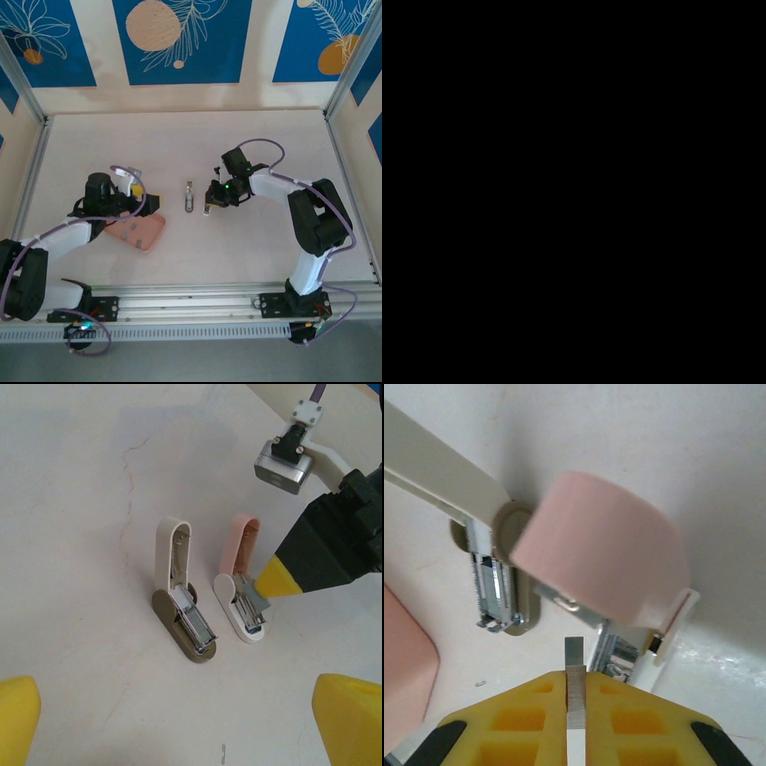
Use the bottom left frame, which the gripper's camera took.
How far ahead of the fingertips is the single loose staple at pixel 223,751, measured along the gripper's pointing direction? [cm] It's 7.1cm.
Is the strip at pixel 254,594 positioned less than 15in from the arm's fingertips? Yes.
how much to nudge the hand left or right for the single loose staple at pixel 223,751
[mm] Around 34mm right.
